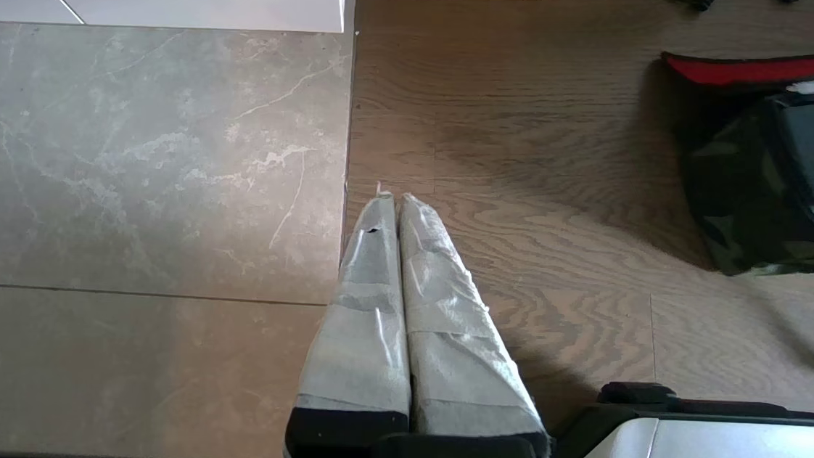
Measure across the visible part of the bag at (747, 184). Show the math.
Actual size ~ 21.1 cm
Edges: (747, 108), (747, 272)
Size in the image = 272 - 108 = 164 px
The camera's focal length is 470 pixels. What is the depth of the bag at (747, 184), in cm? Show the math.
Distance from the camera = focal length * actual size / size in the image = 470 * 21.1 / 164 = 60.5 cm
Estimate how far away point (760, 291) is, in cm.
66.3
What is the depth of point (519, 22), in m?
0.752
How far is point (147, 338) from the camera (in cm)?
66.1
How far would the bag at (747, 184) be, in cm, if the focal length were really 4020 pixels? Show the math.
Distance from the camera = focal length * actual size / size in the image = 4020 * 21.1 / 164 = 517.2 cm
